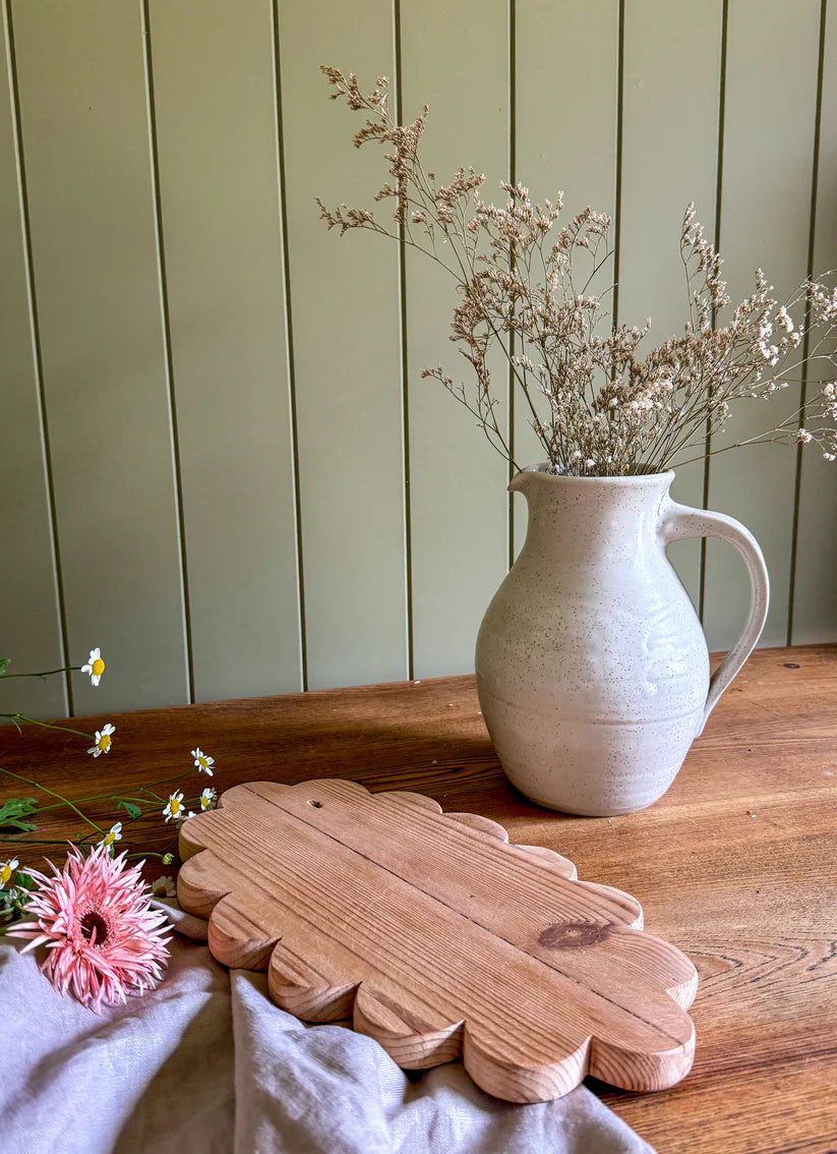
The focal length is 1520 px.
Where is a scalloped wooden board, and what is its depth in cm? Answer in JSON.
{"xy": [436, 937], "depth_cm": 86.8}
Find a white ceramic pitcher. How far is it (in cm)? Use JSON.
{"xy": [604, 642], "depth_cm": 98.8}
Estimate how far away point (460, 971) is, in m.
0.84
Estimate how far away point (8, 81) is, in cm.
116.6
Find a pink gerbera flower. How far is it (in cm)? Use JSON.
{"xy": [96, 928], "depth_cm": 85.4}
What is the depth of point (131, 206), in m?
1.21
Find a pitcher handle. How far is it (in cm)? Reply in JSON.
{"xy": [757, 571], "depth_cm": 105.3}
